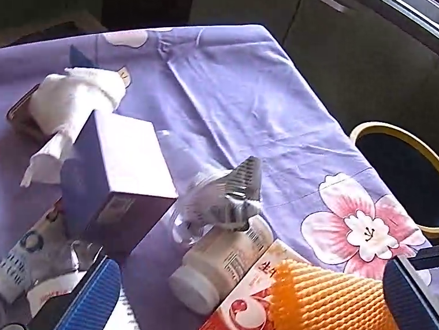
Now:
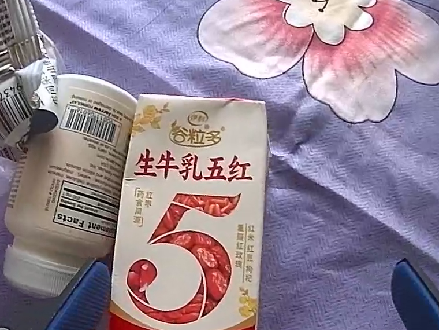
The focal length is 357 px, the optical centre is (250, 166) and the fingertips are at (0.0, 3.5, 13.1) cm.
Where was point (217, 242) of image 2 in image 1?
[278, 311]
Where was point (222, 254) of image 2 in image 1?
[276, 319]
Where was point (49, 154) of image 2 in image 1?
[235, 240]
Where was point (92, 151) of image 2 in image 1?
[251, 250]
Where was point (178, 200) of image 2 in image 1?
[270, 288]
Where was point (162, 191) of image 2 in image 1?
[266, 281]
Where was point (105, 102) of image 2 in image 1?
[263, 234]
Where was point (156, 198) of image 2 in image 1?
[262, 282]
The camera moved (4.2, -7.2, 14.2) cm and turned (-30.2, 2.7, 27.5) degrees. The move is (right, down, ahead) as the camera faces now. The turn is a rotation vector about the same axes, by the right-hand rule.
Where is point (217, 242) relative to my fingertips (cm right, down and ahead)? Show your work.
Match in image 1: (278, 311)
Lens distortion: too large to triangulate
Depth: about 12.0 cm
Right of the camera = (x - centre x) * depth / focal length = (217 - 250) * 12.0 / 357 = -1.1 cm
Down from the camera = (y - centre y) * depth / focal length = (242 - 166) * 12.0 / 357 = 2.6 cm
Offset = (right, down, depth) - fingertips = (-1.1, 2.6, 12.0) - (0.0, 3.5, 13.1) = (-1.1, -0.9, -1.1) cm
Between the fingers? maybe
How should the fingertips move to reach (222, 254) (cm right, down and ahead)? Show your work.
Match in image 1: (276, 319)
Lens distortion: too large to triangulate
Depth: about 11.9 cm
Right of the camera = (x - centre x) * depth / focal length = (222 - 250) * 11.9 / 357 = -0.9 cm
Down from the camera = (y - centre y) * depth / focal length = (254 - 166) * 11.9 / 357 = 2.9 cm
Offset = (right, down, depth) - fingertips = (-0.9, 2.9, 11.9) - (0.0, 3.5, 13.1) = (-0.9, -0.6, -1.2) cm
Between the fingers? yes
